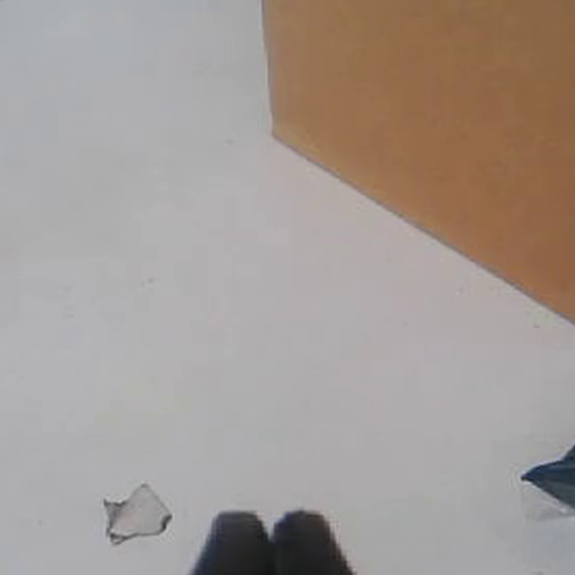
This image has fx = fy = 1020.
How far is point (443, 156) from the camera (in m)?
0.383
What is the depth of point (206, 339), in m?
0.387
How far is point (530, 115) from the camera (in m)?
0.337
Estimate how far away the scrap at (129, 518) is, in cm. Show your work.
True size ≈ 1.9 cm
Edge pixels: (106, 528), (164, 504)
Apparent size = √((164 - 106)² + (528 - 504)²) = 63 px
Depth = focal length × true size / apparent size = 1020 × 1.9 / 63 = 30.8 cm
